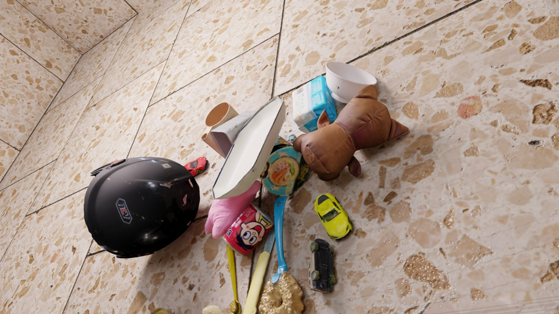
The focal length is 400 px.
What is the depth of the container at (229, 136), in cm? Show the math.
Edge pixels: (254, 111), (224, 157)
Physical span ≈ 13.7 cm
Apparent span = √((254 − 224)² + (157 − 111)²) = 55 px
Depth = focal length × physical span / apparent span = 400 × 13.7 / 55 = 99.6 cm
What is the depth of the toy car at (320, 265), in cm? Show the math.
Edge pixels: (322, 239), (322, 292)
Physical span ≈ 9.1 cm
Apparent span = 292 − 239 = 53 px
Depth = focal length × physical span / apparent span = 400 × 9.1 / 53 = 68.7 cm
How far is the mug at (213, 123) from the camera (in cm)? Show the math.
Edge pixels: (226, 102), (212, 148)
Physical span ≈ 12.7 cm
Apparent span = √((226 − 212)² + (148 − 102)²) = 48 px
Depth = focal length × physical span / apparent span = 400 × 12.7 / 48 = 105.8 cm
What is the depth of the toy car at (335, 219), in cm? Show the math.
Edge pixels: (321, 194), (344, 237)
Physical span ≈ 9.0 cm
Apparent span = √((344 − 321)² + (237 − 194)²) = 49 px
Depth = focal length × physical span / apparent span = 400 × 9.0 / 49 = 73.5 cm
